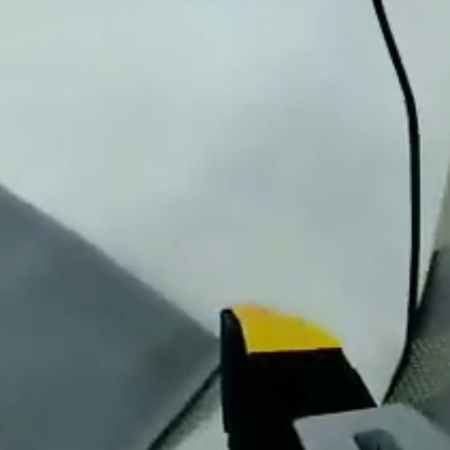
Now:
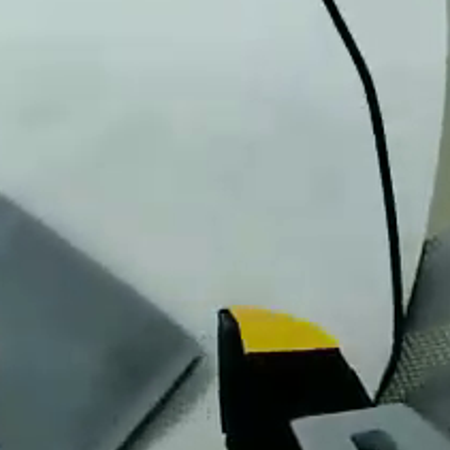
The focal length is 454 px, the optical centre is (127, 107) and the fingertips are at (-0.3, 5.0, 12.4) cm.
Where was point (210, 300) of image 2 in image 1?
[223, 304]
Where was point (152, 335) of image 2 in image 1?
[180, 343]
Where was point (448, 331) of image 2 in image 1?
out of view
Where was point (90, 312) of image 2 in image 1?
[123, 322]
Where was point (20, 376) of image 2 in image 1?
[46, 382]
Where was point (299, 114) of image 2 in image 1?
[322, 128]
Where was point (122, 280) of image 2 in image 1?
[154, 290]
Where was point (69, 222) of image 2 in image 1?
[109, 238]
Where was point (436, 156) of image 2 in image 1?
[447, 168]
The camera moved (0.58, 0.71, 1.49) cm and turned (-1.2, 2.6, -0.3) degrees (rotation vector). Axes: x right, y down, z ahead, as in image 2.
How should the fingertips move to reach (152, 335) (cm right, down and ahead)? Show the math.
Match in image 1: (180, 343)
Lens distortion: too large to triangulate
Estimated depth ≈ 17.2 cm
Right of the camera ≈ 1.0 cm
Down from the camera ≈ 9.5 cm
Offset = (right, down, depth) - fingertips = (1.0, 9.5, 17.2) - (-0.3, 5.0, 12.4) = (1.3, 4.5, 4.8) cm
Between the fingers? no
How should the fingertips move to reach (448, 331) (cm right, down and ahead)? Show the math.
Match in image 1: out of view, so can't triangulate
Estimated depth ≈ 14.4 cm
Right of the camera ≈ 14.2 cm
Down from the camera ≈ 9.9 cm
Offset = (right, down, depth) - fingertips = (14.2, 9.9, 14.4) - (-0.3, 5.0, 12.4) = (14.5, 4.9, 2.0) cm
Between the fingers? no
